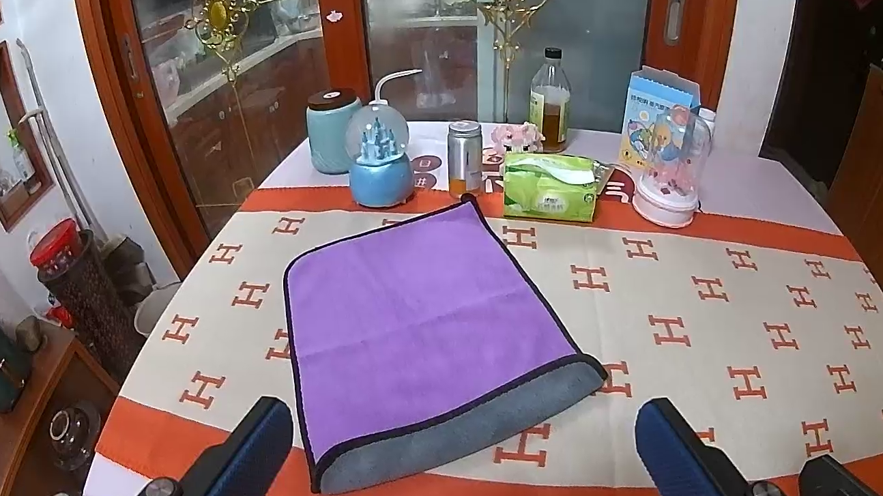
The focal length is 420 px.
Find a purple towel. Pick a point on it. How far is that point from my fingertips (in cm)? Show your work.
Where the fingertips would meet: at (458, 392), depth ≈ 13.1 cm
Purple towel: at (426, 346), depth ≈ 44.0 cm
Ahead = object depth - fingertip depth = 44.0 - 13.1 = 30.9 cm
Right of the fingertips ≈ -3.5 cm
Down from the fingertips ≈ 3.1 cm
Total distance = √(ahead² + right² + down²) = √(30.9² + (-3.5)² + 3.1²) = 31.3 cm
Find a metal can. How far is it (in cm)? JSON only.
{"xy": [463, 136], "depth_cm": 58.7}
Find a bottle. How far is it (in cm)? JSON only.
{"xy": [551, 90], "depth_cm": 68.7}
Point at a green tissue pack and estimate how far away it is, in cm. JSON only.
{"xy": [543, 185], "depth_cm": 56.8}
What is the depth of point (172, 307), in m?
0.491
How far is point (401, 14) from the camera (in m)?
0.760
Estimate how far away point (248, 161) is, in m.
1.090
